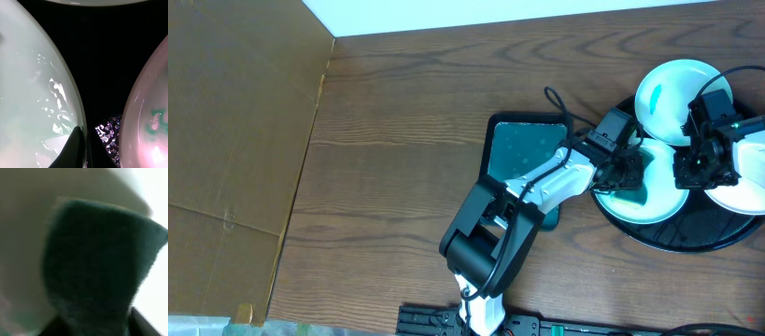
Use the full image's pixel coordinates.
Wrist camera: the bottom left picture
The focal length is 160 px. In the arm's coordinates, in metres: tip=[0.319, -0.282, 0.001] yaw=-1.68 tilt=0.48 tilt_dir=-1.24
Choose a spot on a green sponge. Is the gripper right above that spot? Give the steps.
Green sponge: pixel (98, 262)
Where the gripper would land: (97, 314)
Gap right in the picture: about -0.001 m
Gap up in the picture: about 0.032 m
Picture right, in the arm's axes = (cos(yaw), sin(yaw)) = (cos(-1.68), sin(-1.68)) = (-0.109, -0.994)
Picture up, in the arm's axes = (-sin(yaw), cos(yaw)) = (0.994, -0.109)
Move = gap right * picture right + gap up * picture up = -0.001 * (-0.109, -0.994) + 0.032 * (0.994, -0.109) = (0.032, -0.002) m
Target = tip + move = (0.319, -0.282) + (0.032, -0.002) = (0.351, -0.284) m
Distance to move = sqrt(0.032^2 + (-0.002)^2) = 0.032 m
Lined up (within 0.02 m)? 0.032 >= 0.02, so no
